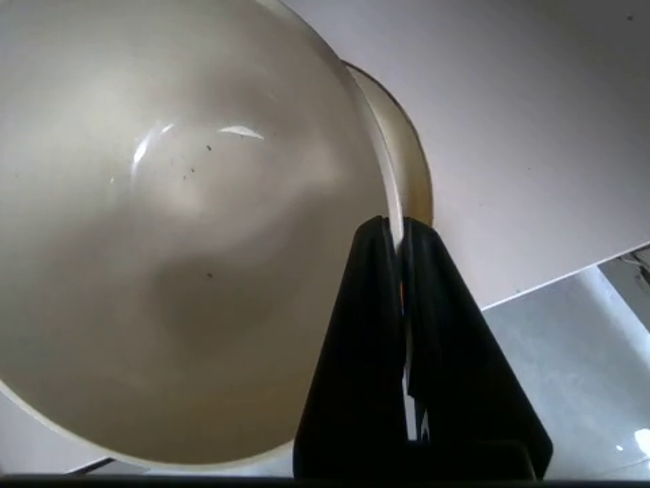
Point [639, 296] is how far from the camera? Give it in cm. 35.7
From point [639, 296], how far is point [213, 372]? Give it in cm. 35.4
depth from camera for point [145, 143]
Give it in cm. 20.6
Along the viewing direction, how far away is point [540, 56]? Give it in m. 0.184
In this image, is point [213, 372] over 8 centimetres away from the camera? Yes.
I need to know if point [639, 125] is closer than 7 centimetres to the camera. No.
